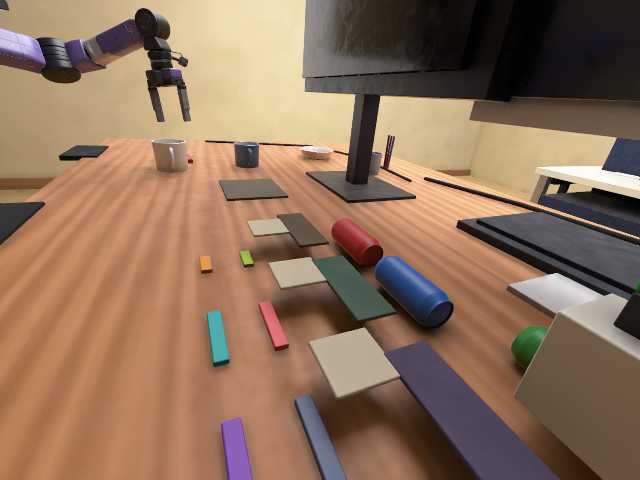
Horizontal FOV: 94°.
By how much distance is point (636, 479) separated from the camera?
197 millimetres

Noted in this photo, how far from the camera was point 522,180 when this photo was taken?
433.5cm

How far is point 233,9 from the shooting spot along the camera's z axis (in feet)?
9.61

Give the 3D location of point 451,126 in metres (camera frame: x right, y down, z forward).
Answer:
(2.050, -1.770, 4.606)

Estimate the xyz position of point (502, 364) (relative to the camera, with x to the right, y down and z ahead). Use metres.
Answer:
(0.226, 0.154, 0.366)

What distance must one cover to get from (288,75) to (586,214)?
3070mm

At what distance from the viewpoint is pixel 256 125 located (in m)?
3.48

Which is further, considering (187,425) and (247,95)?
(247,95)

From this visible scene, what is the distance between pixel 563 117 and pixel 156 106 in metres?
1.12

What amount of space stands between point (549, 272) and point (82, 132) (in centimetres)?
375.9

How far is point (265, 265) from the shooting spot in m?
0.53

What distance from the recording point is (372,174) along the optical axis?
1.25 meters

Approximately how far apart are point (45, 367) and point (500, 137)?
5.53m

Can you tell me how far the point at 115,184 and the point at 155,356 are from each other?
2.463ft

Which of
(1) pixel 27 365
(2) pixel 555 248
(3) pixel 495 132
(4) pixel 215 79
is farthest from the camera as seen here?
(3) pixel 495 132

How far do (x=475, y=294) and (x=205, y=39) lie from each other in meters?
3.51

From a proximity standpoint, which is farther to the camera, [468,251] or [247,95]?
[247,95]

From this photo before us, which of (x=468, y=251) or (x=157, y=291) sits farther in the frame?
(x=468, y=251)

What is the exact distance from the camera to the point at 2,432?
0.831ft

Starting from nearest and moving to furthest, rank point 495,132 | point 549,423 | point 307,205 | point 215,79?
1. point 549,423
2. point 307,205
3. point 215,79
4. point 495,132

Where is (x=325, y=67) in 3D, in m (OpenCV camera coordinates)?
(0.020, -0.614, 1.052)

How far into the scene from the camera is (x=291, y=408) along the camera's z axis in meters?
0.29

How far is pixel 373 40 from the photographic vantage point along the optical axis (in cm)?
78.5
